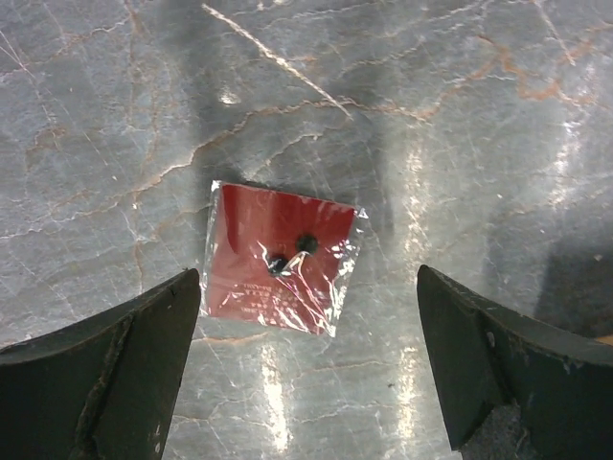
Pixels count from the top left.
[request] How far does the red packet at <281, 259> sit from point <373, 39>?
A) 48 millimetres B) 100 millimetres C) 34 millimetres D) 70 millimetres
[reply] B) 100 millimetres
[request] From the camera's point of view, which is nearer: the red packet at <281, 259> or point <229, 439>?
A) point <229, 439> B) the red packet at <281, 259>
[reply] B) the red packet at <281, 259>
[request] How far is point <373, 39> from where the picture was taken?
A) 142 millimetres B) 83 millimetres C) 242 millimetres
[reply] A) 142 millimetres
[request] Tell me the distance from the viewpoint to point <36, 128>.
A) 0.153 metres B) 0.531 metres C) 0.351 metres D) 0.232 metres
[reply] A) 0.153 metres
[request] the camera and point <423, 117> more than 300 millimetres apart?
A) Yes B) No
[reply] B) No
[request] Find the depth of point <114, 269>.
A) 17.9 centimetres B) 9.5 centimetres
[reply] A) 17.9 centimetres
